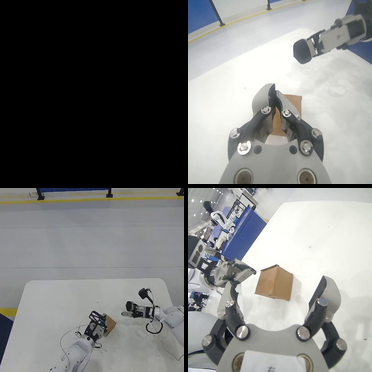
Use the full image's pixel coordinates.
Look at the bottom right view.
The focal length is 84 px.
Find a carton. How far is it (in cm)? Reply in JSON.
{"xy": [273, 286], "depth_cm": 21.6}
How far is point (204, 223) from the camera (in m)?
4.601
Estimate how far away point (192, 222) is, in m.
4.277
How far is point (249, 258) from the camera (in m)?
0.601
